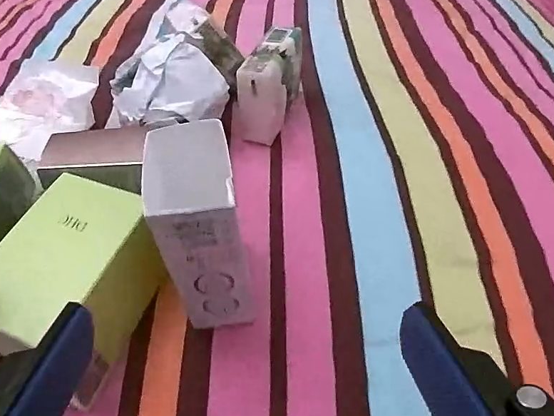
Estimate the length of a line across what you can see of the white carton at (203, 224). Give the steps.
Real span ≈ 2.9 cm
Edges: (153, 233), (237, 219)
Span in pixels = √((237 − 153)² + (233 − 219)²) = 85 px
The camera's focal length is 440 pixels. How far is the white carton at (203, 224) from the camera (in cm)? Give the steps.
Depth = focal length × real span / span in pixels = 440 × 2.9 / 85 = 15.0 cm
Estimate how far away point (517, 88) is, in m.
0.33
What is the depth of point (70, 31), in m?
0.41
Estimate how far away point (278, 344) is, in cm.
18.5
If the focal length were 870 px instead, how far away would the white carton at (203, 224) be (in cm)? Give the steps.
Depth = focal length × real span / span in pixels = 870 × 2.9 / 85 = 29.7 cm
